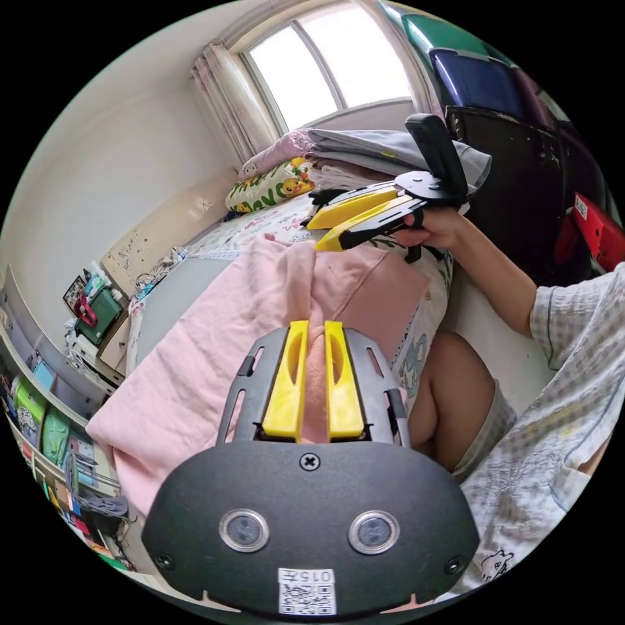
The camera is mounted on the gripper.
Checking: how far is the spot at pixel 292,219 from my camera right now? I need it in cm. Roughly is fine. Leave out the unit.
76
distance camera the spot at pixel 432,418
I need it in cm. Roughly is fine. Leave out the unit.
36
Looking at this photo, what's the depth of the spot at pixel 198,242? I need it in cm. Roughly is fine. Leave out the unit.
176
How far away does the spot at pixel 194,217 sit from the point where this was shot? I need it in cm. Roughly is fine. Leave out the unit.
191
